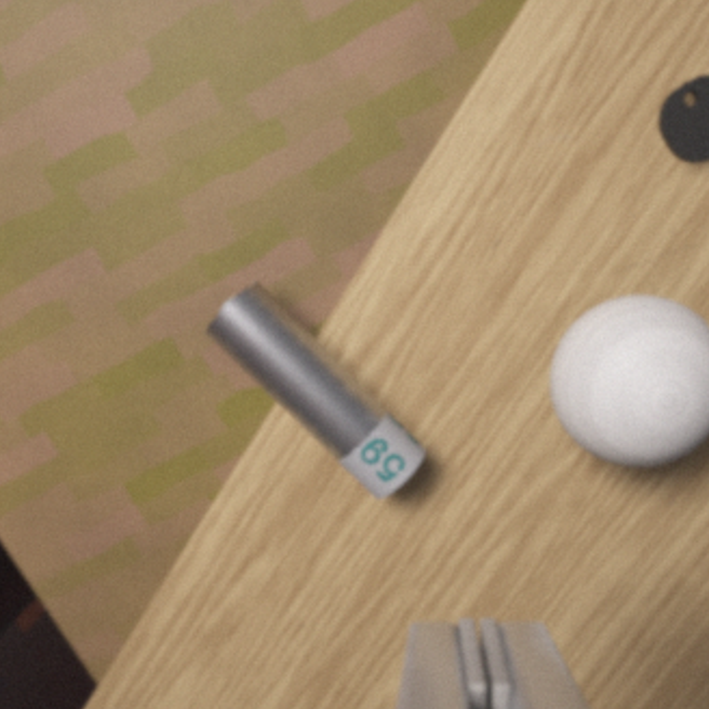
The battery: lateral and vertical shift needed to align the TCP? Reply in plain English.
Approximately 3.4 centimeters left and 1.4 centimeters up.
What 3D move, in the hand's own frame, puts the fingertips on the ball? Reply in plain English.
4.7 centimeters right, 2.1 centimeters up and 8.5 centimeters forward in the hand's frame.
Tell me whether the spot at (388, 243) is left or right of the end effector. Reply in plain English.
Left.
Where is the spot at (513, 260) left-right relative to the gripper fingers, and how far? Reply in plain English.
2.2 centimeters right, approximately.
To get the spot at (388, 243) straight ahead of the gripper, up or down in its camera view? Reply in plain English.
It's up.
